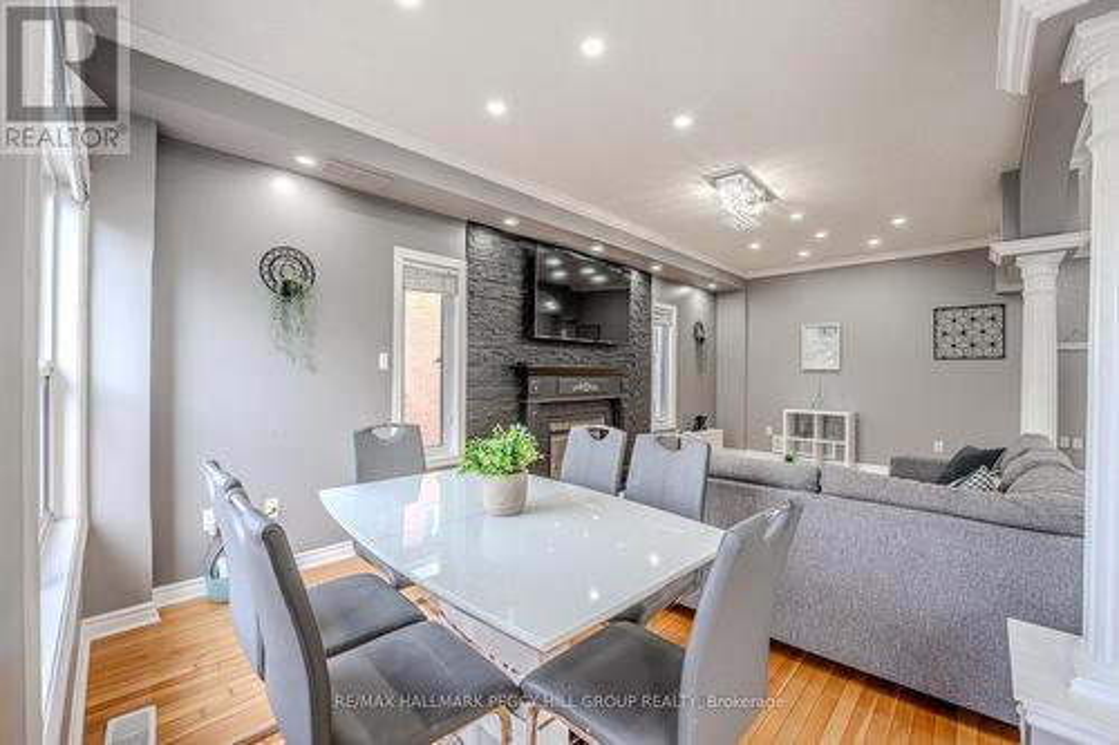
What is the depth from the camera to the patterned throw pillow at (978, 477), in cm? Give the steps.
Edge pixels: (948, 484), (999, 489)
Physical size across the view: about 26.0 cm
Size in the image = sqrt((999 - 948)^2 + (489 - 484)^2) = 51 px
Focal length: about 500 px
Depth = focal length * physical size / size in the image = 500 * 26.0 / 51 = 254.9 cm
